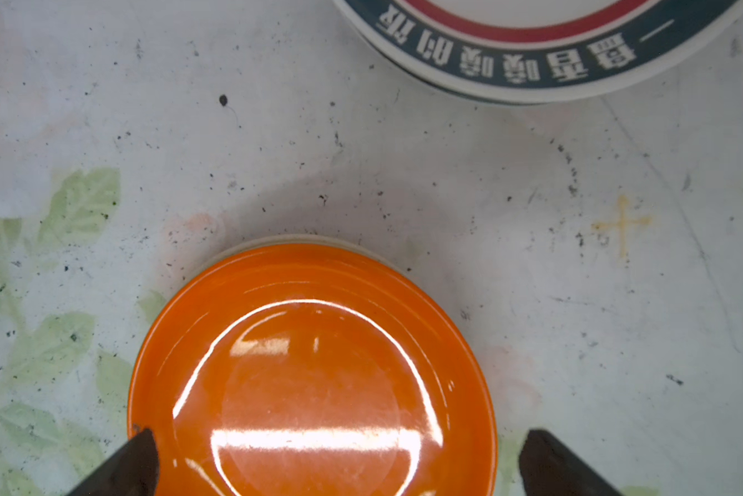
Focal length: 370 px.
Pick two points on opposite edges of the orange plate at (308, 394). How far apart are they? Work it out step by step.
Real size ≈ 14.6 cm
Edges: (129, 398), (489, 398)
Size in pixels = 489 - 129 = 360 px
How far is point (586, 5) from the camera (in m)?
0.13
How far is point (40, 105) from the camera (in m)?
0.18
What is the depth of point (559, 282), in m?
0.17
